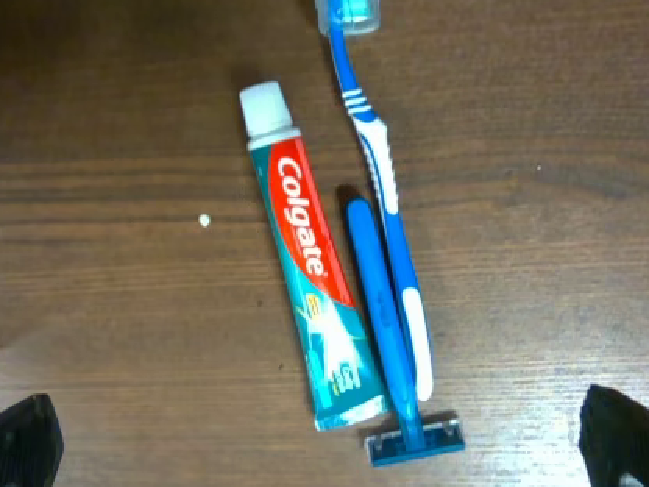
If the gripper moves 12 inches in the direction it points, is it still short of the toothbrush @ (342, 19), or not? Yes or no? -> No.
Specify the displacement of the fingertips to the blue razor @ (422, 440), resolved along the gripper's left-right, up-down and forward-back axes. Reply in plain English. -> The fingertips will meet the blue razor @ (422, 440) after a gripper-frame move of 2.0 inches right, 3.8 inches down and 3.5 inches forward.
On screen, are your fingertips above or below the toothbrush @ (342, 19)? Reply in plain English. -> In the photo, the fingertips are below the toothbrush @ (342, 19).
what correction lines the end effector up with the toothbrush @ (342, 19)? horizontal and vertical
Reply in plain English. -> For a straight-on approach to the toothbrush @ (342, 19), shift the end effector 0.6 inches right and 2.6 inches up.
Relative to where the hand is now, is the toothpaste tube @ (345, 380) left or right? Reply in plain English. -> The side of the gripper that the toothpaste tube is on is the right.
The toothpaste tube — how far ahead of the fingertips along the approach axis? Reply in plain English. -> The approach-axis offset between the TCP and the toothpaste tube is 3.7 inches.
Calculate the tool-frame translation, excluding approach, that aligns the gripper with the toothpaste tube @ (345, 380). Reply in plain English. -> Aligning the claw with the toothpaste tube @ (345, 380) in the gripper's own frame takes 0.7 inches right and 2.7 inches down.
